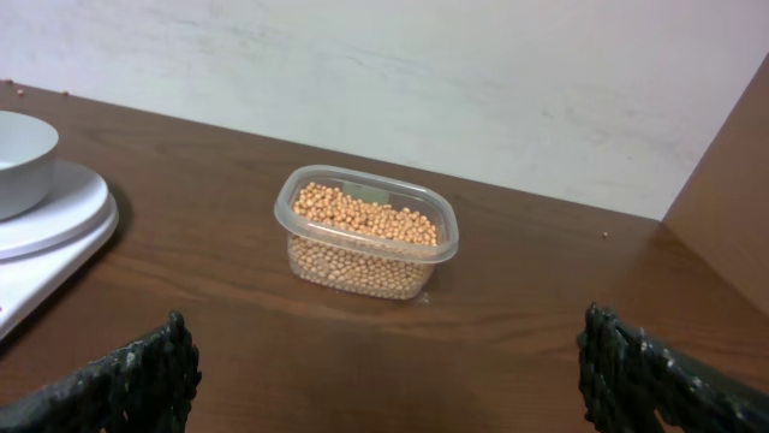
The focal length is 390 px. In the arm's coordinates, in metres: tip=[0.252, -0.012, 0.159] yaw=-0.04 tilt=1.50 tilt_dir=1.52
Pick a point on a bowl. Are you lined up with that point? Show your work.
Bowl: at (28, 134)
Going straight down, the gripper lands: below the image
Offset right in the image ≈ -0.269 m
Offset up in the image ≈ 0.225 m
Image right, in the arm's axes = (cos(yaw), sin(yaw)) = (cos(-0.04), sin(-0.04)) = (0.999, -0.040)
Image up, in the arm's axes = (-sin(yaw), cos(yaw)) = (0.040, 0.999)
Move = offset right × image right + offset up × image up = -0.269 × (0.999, -0.040) + 0.225 × (0.040, 0.999) = (-0.260, 0.236) m
Target = tip + move = (0.252, -0.012) + (-0.260, 0.236) = (-0.008, 0.224) m
Distance to move = √((-0.260)² + 0.236²) = 0.351 m
Lined up (within 0.02 m)? 0.351 ≥ 0.02, so no
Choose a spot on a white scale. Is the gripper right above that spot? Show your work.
White scale: at (52, 236)
Going straight down, the gripper lands: below the image
Offset right in the image ≈ -0.217 m
Offset up in the image ≈ 0.164 m
Image right, in the arm's axes = (cos(yaw), sin(yaw)) = (cos(-0.04), sin(-0.04)) = (0.999, -0.040)
Image up, in the arm's axes = (-sin(yaw), cos(yaw)) = (0.040, 0.999)
Move = offset right × image right + offset up × image up = -0.217 × (0.999, -0.040) + 0.164 × (0.040, 0.999) = (-0.210, 0.173) m
Target = tip + move = (0.252, -0.012) + (-0.210, 0.173) = (0.042, 0.161) m
Distance to move = √((-0.210)² + 0.173²) = 0.272 m
Lined up (within 0.02 m)? 0.272 ≥ 0.02, so no
